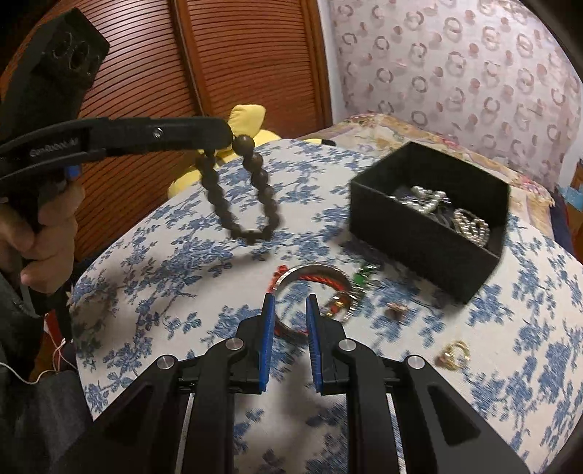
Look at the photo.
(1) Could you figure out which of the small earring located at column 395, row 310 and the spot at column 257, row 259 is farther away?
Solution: Of the two, the small earring located at column 395, row 310 and the spot at column 257, row 259, the farther is the spot at column 257, row 259.
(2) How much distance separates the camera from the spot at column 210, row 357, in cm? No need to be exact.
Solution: The spot at column 210, row 357 is at a depth of 7 cm.
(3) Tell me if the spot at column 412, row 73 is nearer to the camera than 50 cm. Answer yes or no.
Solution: No.
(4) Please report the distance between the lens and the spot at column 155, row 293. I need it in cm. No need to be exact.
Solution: From the lens, the spot at column 155, row 293 is about 19 cm away.
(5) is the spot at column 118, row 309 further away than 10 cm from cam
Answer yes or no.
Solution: Yes.
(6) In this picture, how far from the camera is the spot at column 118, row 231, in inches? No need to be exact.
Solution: Seen from the camera, the spot at column 118, row 231 lies at a depth of 25 in.
